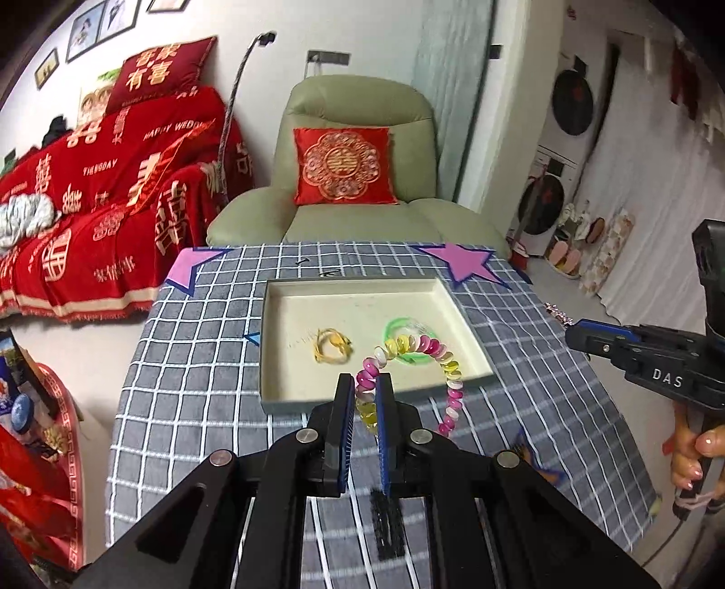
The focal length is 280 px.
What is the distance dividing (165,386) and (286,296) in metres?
0.233

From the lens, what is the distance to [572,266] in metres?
1.846

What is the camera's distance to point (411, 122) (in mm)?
1137

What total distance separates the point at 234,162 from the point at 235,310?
121.1 centimetres

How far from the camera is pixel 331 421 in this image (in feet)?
0.269

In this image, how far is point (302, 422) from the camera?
288mm

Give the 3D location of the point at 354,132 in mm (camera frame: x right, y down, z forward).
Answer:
(-48, -753, 1016)

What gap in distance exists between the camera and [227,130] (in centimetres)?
71.0

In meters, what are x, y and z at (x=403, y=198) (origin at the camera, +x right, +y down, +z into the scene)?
(0.173, -0.512, 1.203)

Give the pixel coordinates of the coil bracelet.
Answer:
[410,362]

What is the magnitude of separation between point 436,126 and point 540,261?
1.473 metres

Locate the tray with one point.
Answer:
(281, 394)

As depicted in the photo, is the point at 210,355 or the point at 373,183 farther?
the point at 373,183

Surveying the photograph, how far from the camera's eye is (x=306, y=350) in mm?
360

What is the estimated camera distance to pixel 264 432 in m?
0.270

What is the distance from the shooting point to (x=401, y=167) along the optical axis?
1.146 m

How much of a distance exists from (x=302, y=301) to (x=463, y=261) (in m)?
0.381

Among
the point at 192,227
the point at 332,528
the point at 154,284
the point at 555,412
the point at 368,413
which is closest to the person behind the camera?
the point at 368,413

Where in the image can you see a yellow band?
(331, 347)

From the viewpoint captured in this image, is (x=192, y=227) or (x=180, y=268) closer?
(x=180, y=268)
